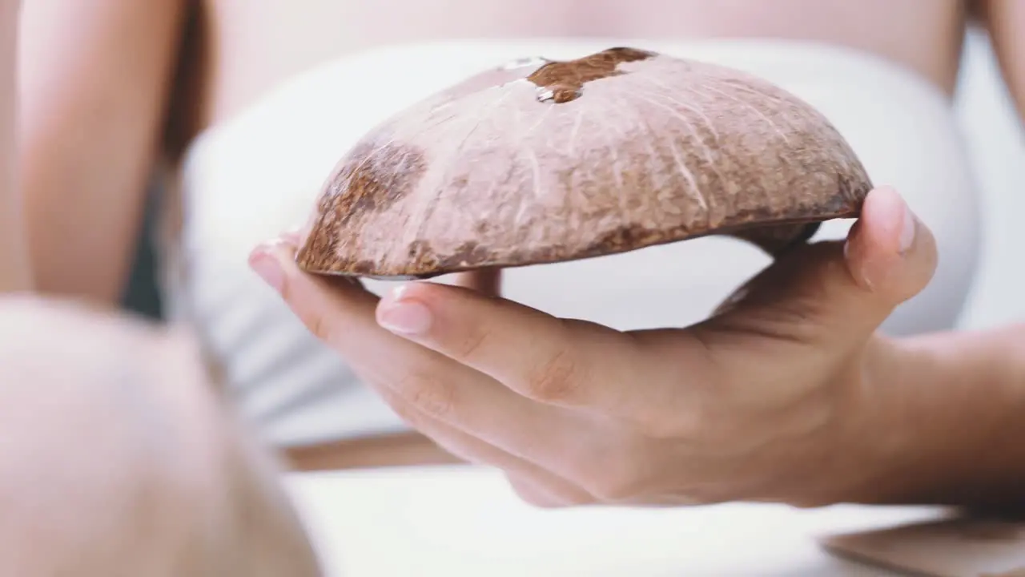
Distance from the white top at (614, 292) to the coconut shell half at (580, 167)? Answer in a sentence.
The 3D distance between the coconut shell half at (580, 167) and the white top at (614, 292) comes to 328 mm.
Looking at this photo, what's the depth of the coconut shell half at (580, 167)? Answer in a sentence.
In this image, the depth of the coconut shell half at (580, 167) is roughly 281 mm.
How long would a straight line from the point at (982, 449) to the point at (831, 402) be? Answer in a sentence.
Going straight from the point at (982, 449) to the point at (831, 402) covers 81 mm.
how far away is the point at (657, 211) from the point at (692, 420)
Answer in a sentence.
Taking depth into account, the point at (692, 420) and the point at (657, 211) are 82 mm apart.
